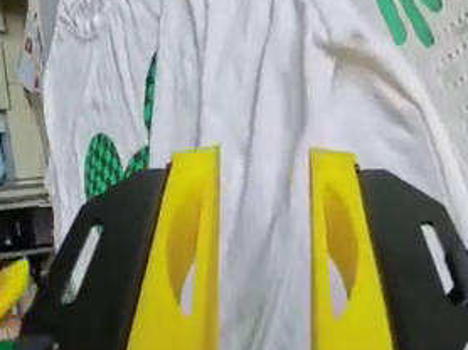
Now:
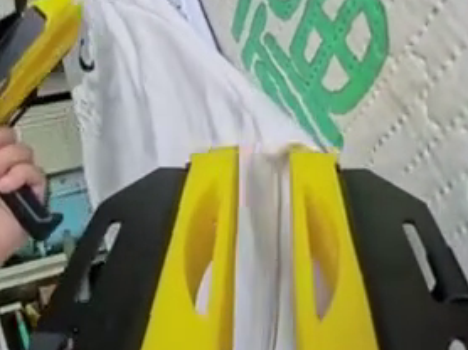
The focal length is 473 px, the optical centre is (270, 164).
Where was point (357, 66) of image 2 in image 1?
out of view
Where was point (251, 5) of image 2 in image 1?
out of view
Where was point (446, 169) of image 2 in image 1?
out of view
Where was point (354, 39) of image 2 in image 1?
out of view
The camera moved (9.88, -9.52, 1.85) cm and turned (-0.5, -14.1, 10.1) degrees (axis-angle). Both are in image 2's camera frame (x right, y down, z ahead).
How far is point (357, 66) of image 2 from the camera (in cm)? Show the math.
Same point in image 1: out of view, so can't triangulate
Depth ≈ 16.2 cm
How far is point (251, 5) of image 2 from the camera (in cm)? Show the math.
Same point in image 1: out of view, so can't triangulate
Depth ≈ 21.4 cm
